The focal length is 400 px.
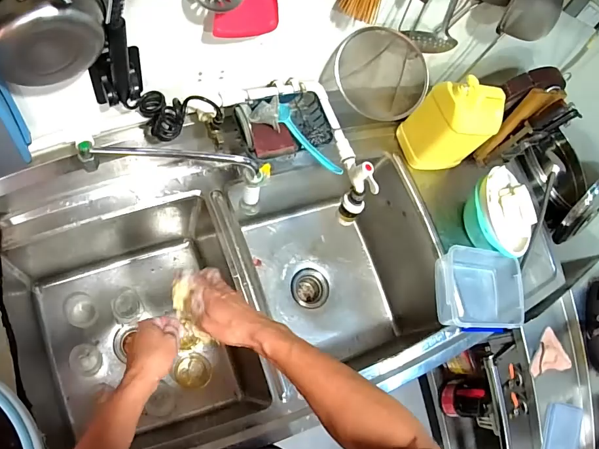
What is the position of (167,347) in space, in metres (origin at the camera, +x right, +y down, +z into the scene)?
(-0.169, 0.161, 0.486)

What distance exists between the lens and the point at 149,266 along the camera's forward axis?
970 millimetres

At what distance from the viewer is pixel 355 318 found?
1140 millimetres

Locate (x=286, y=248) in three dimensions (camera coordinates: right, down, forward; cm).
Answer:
(-3.7, 6.9, 114.6)

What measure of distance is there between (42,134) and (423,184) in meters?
0.89

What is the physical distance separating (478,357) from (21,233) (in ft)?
4.73

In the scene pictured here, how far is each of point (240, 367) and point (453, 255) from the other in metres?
0.57

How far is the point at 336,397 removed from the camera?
1.431ft

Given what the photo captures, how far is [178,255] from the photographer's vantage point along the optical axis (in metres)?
1.02

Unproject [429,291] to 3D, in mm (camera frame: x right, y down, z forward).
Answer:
(364, 165, 1052)

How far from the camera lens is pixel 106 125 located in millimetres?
612

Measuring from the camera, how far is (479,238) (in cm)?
97.4

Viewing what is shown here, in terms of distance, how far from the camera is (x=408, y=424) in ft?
1.30

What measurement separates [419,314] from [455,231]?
0.849 ft

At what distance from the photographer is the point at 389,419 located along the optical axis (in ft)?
1.33

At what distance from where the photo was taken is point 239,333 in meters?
0.50
